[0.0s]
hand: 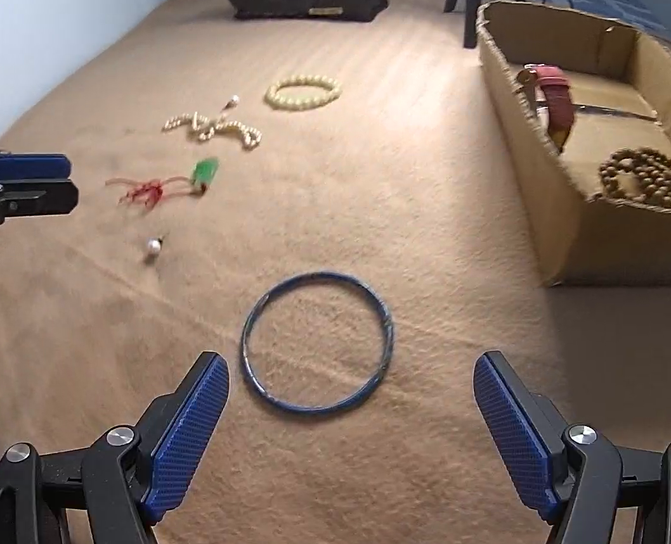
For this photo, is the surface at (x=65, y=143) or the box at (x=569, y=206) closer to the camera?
It's the box at (x=569, y=206).
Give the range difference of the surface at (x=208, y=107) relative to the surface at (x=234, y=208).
8.3 cm.
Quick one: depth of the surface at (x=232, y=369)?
It's roughly 16.8 cm from the lens.
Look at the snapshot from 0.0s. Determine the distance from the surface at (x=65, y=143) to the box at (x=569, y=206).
About 44.3 cm.
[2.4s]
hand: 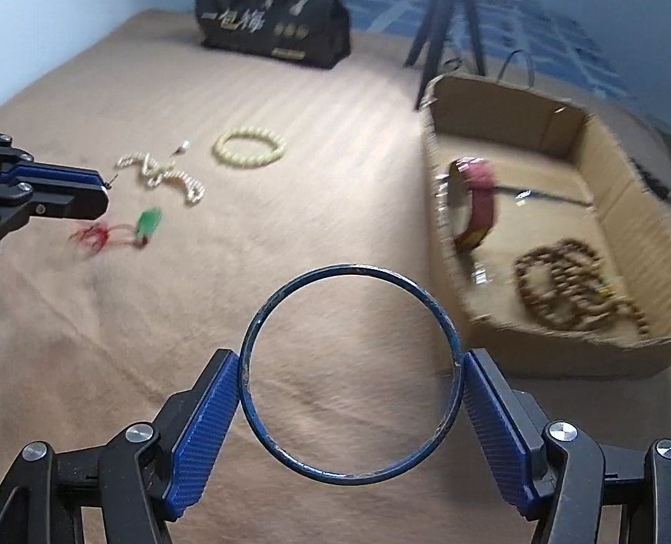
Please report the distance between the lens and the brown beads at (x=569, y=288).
21.2 cm or so.
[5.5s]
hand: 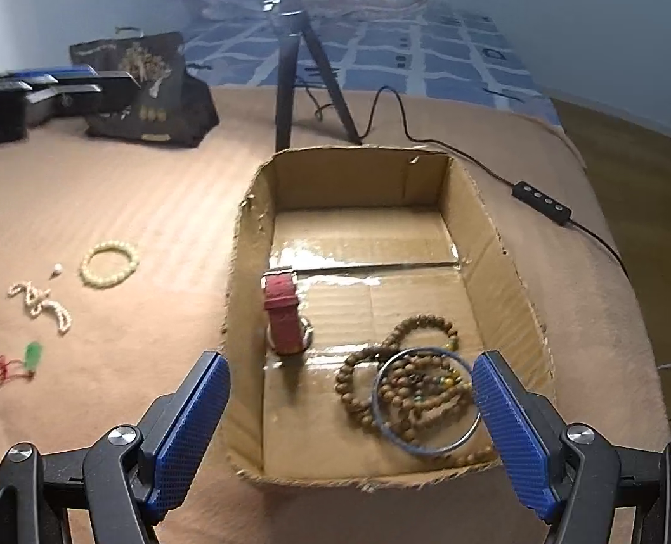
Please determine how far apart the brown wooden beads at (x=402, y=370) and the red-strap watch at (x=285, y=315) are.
About 7.8 cm apart.
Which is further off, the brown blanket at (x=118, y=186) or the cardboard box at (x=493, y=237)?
The brown blanket is further.
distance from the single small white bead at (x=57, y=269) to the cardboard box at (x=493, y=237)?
Around 38.4 cm, point to point.
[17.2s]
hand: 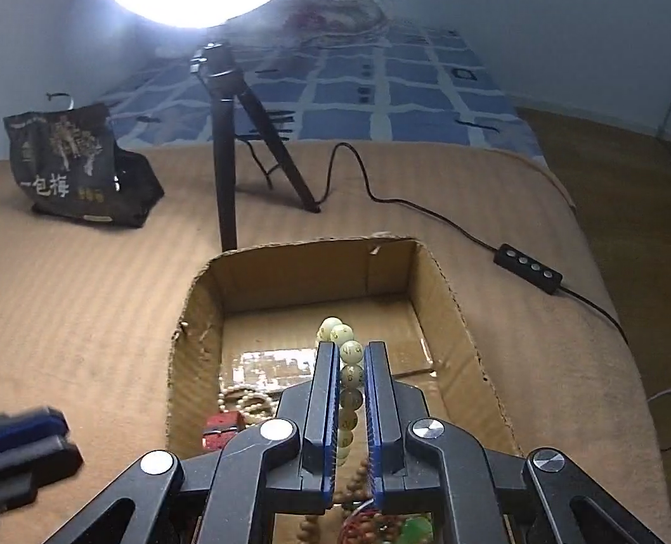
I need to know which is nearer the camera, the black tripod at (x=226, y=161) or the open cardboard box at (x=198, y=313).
I'd say the open cardboard box.
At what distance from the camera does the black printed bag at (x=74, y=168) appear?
37.1 cm.
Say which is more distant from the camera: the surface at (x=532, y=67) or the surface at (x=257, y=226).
The surface at (x=532, y=67).
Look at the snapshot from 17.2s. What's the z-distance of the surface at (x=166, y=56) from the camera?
I'd estimate 94.9 cm.
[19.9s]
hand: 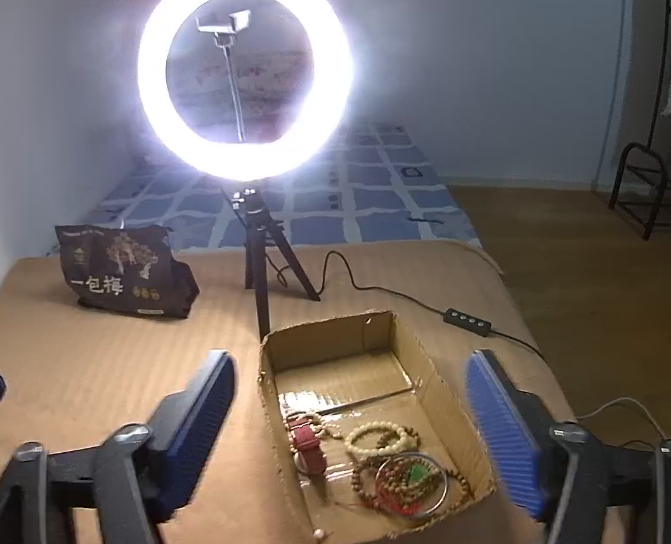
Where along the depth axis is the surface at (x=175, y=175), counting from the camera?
About 110.5 cm from the camera.
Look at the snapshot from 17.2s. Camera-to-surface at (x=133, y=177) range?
The camera is 38.1 cm from the surface at (x=133, y=177).
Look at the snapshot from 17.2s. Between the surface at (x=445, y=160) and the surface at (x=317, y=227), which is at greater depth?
The surface at (x=445, y=160) sits farther back.
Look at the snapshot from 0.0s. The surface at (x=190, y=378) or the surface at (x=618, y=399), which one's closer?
Closer: the surface at (x=190, y=378)
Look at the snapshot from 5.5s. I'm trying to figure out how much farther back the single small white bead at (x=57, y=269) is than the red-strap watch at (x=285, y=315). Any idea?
by 8.5 cm
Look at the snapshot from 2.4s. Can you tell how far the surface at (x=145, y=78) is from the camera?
About 42.1 cm from the camera.
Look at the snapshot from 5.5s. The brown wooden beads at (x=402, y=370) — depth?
I'd estimate 23.0 cm.
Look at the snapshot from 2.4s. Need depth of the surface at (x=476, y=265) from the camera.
Approximately 24.3 cm.
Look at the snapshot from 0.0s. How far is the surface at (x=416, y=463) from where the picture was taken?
13.5 cm.
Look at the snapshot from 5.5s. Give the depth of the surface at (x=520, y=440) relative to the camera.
Close to 7.7 cm.
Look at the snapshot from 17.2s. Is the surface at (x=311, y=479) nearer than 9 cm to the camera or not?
yes
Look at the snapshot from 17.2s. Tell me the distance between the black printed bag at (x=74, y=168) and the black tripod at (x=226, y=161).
approx 21.7 cm
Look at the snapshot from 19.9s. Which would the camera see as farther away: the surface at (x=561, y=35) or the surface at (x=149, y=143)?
I think the surface at (x=561, y=35).
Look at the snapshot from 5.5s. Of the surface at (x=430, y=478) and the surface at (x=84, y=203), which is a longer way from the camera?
Looks like the surface at (x=84, y=203).
